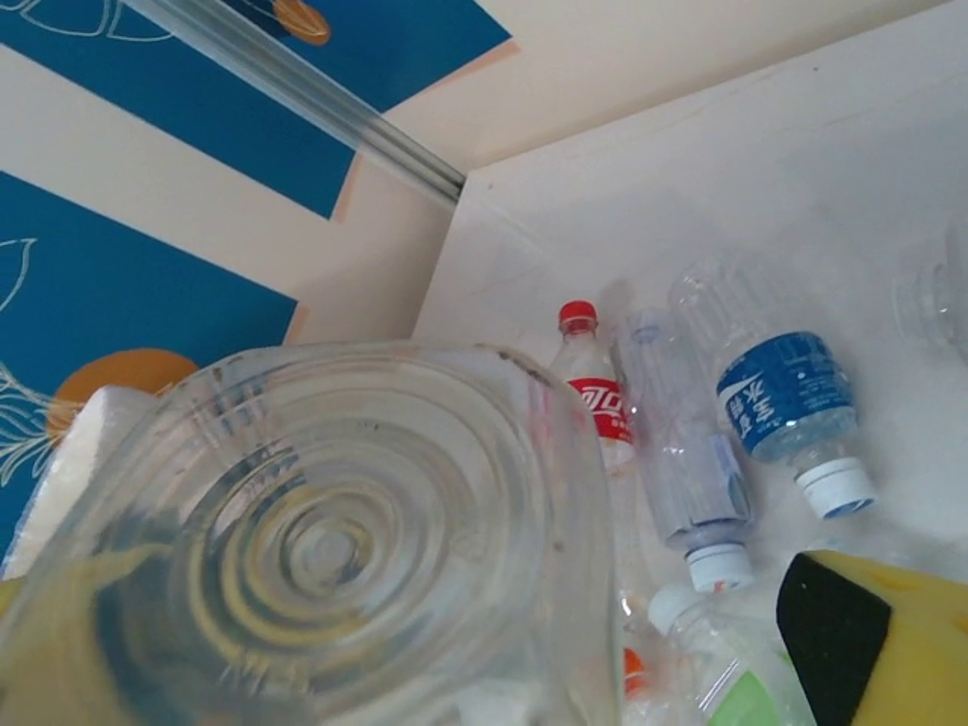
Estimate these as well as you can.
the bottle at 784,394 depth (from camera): 11.9 inches
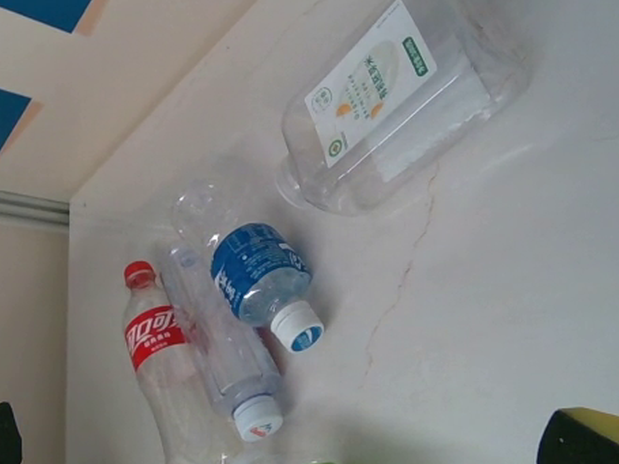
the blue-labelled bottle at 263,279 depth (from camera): 14.3 inches
